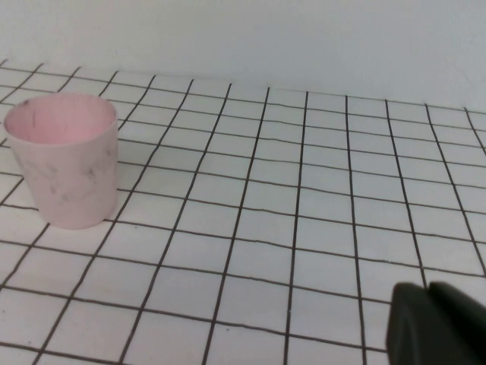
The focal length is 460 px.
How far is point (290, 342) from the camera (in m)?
0.293
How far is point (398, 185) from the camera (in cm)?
43.3
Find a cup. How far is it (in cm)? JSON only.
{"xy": [65, 160], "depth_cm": 30.4}
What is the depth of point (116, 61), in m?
0.564
